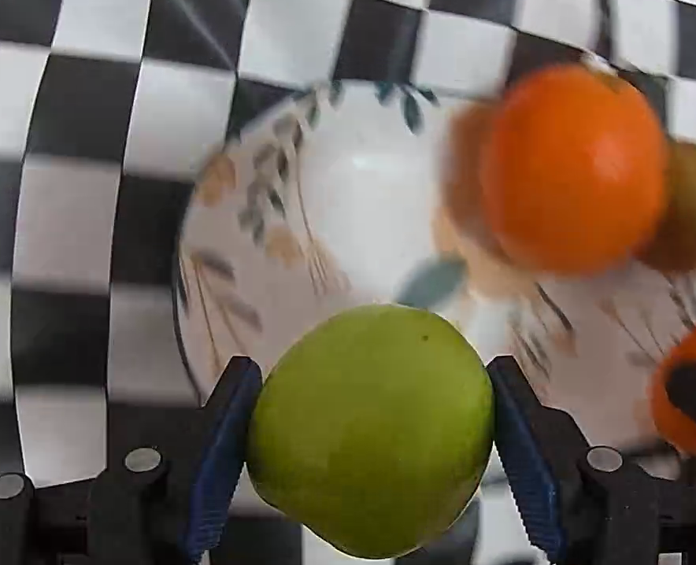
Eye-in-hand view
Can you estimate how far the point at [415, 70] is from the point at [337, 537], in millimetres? ~168 mm.
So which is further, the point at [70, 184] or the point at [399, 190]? The point at [399, 190].
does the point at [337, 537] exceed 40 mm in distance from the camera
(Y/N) Y.
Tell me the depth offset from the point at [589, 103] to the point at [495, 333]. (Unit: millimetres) ~65 mm.
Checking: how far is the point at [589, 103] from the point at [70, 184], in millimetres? ~184 mm.
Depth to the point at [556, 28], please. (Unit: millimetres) ~183 mm.
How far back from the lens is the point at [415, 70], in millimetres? ~180 mm.
